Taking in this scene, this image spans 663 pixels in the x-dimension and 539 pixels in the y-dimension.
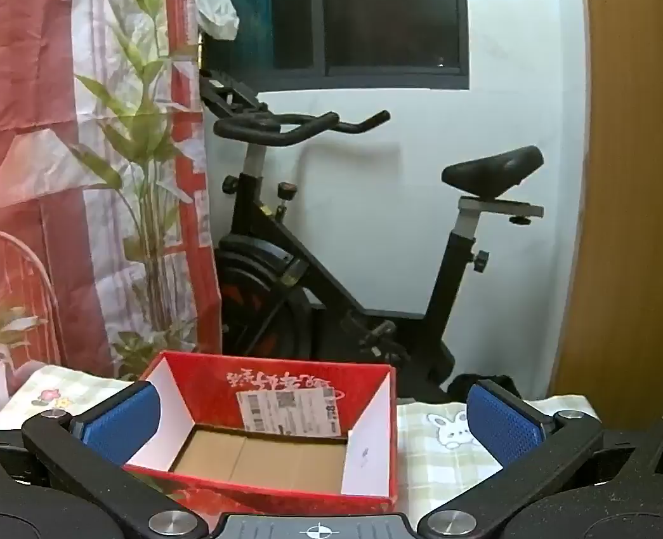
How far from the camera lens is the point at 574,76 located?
3.201 feet

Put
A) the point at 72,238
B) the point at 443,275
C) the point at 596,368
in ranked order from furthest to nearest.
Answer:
the point at 443,275
the point at 72,238
the point at 596,368

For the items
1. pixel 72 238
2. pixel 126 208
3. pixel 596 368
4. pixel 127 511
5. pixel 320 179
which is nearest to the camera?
pixel 127 511

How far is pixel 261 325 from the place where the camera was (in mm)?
1355

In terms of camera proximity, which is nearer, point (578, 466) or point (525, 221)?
point (578, 466)

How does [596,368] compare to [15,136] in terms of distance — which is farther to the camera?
[596,368]

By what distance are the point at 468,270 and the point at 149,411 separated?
1.35 metres

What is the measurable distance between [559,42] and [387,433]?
1166 mm

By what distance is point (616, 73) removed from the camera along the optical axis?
23.11 inches

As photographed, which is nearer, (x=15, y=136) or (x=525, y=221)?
(x=15, y=136)

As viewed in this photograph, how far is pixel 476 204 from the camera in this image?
41.65 inches

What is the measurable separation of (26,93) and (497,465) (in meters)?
0.95

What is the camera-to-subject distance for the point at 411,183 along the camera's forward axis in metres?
1.39

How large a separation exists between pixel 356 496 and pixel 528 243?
1.12m

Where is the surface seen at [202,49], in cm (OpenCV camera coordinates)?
(-45.8, -78.9, 152.5)

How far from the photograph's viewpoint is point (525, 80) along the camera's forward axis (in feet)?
3.83

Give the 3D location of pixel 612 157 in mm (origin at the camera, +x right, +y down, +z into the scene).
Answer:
(440, -174, 632)

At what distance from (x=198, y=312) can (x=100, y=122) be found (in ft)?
1.85

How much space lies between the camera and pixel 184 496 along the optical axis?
38.3cm

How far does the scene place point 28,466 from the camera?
7.3 centimetres

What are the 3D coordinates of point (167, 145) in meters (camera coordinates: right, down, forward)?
(-0.379, -0.290, 1.030)

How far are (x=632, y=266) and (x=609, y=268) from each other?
0.04 m

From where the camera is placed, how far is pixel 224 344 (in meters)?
1.41
